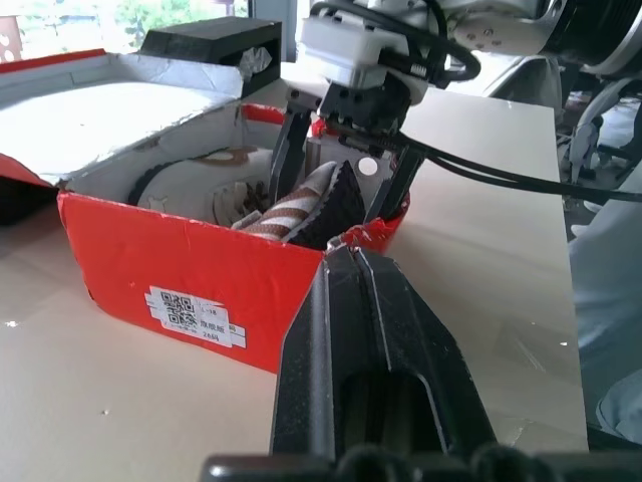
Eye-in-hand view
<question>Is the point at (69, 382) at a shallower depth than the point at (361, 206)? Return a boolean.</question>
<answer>True</answer>
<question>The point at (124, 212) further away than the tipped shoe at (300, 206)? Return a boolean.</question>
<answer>False</answer>
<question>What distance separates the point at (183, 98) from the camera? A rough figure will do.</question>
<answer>13 inches.</answer>
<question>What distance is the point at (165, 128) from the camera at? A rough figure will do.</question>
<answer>11 inches.</answer>
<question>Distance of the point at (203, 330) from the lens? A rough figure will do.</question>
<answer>9 inches.</answer>
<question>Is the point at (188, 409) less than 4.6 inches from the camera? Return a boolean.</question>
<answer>False</answer>
